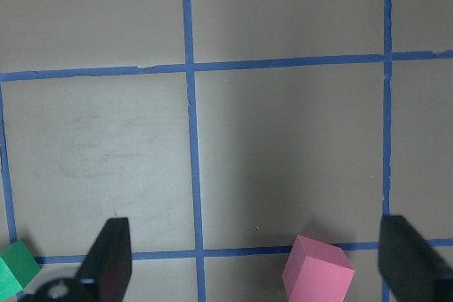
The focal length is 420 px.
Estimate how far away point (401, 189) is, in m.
0.520
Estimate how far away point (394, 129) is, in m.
0.510
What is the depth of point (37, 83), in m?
0.504
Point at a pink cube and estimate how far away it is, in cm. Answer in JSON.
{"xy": [316, 281], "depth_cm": 47.0}
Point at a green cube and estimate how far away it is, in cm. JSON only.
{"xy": [3, 269], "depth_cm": 49.2}
